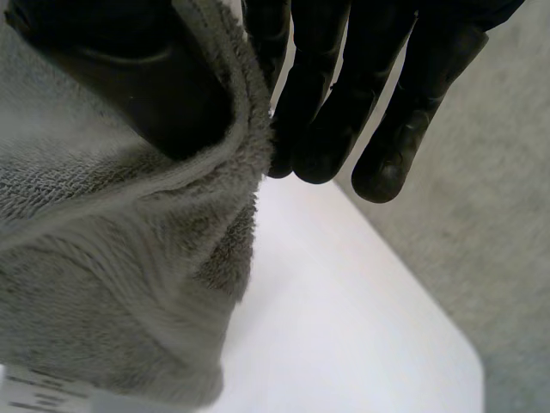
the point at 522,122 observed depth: 21.7 inches
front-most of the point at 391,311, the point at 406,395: the point at 406,395
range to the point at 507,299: 24.6 inches
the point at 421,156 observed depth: 25.4 inches
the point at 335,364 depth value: 16.4 inches
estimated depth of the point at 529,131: 21.6 inches
